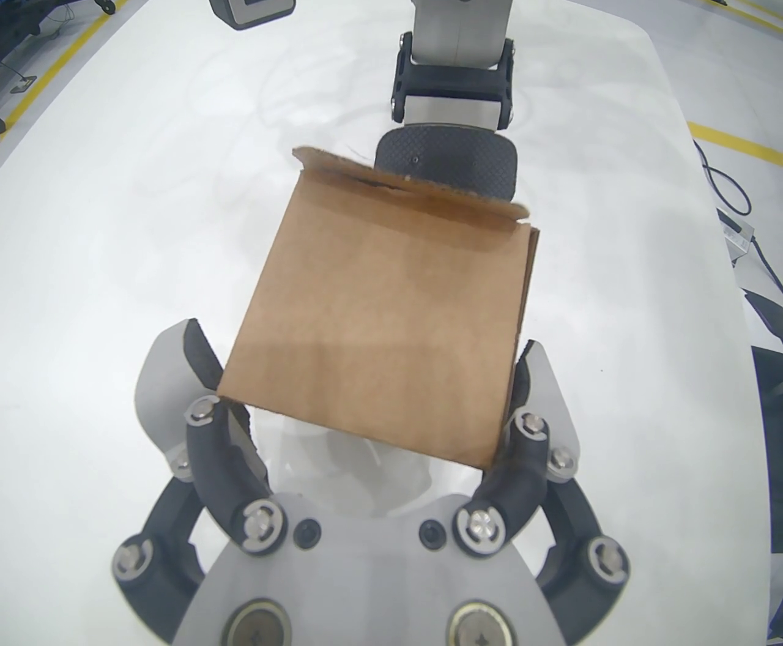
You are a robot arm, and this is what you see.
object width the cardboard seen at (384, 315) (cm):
8
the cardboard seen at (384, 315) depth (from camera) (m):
0.09
